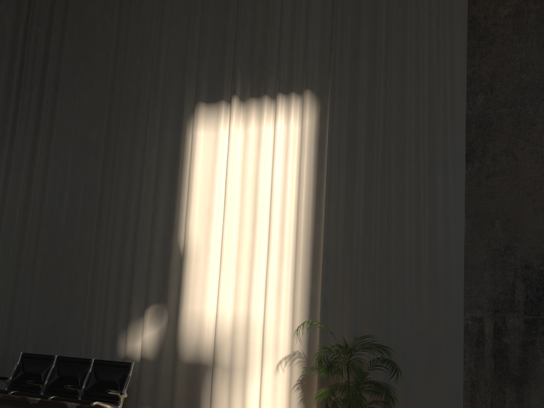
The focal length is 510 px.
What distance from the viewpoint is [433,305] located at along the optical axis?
565cm

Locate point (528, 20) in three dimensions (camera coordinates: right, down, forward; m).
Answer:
(2.98, -2.10, 6.29)

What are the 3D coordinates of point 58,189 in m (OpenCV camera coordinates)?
(-3.33, -0.21, 8.00)

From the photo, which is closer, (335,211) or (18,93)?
(335,211)

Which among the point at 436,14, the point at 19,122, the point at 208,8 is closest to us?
the point at 436,14

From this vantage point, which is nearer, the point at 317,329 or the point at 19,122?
the point at 317,329

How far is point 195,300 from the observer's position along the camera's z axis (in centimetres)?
670

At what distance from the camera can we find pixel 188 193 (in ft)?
23.3

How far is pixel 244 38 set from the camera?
7.48m

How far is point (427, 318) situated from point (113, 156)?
5051 millimetres

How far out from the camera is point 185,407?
251 inches

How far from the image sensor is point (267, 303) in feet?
20.6

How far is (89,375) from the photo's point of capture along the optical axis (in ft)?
19.9

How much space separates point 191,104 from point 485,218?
14.0ft

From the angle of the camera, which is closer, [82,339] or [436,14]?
[436,14]

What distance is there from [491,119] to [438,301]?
2.23 meters

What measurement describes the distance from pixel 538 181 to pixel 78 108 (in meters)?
6.59

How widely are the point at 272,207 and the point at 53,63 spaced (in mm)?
4667

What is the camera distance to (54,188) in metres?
8.07

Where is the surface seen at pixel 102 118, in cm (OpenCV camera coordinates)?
(-261, -130, 806)

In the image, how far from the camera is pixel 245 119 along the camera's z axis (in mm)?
7144

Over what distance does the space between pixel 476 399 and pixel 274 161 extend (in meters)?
3.76

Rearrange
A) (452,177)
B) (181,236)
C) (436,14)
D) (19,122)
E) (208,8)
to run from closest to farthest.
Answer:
(452,177) → (436,14) → (181,236) → (208,8) → (19,122)
